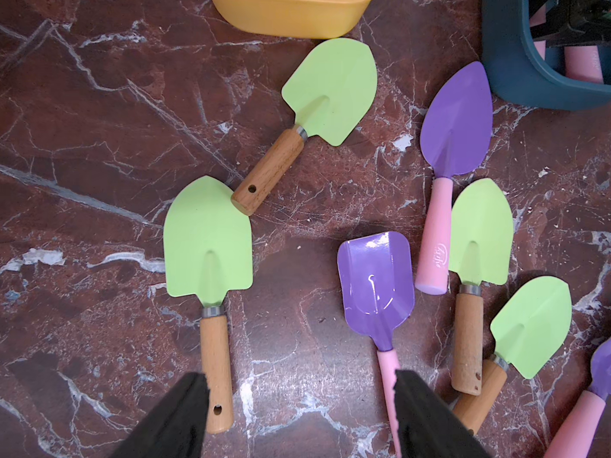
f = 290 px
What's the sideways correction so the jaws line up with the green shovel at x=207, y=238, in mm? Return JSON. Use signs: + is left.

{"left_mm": 81}

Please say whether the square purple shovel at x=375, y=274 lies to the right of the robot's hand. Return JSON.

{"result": true}

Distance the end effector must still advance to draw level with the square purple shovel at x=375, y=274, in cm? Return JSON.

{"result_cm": 15.2}

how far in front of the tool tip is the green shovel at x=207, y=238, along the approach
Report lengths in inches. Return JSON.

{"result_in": 6.4}

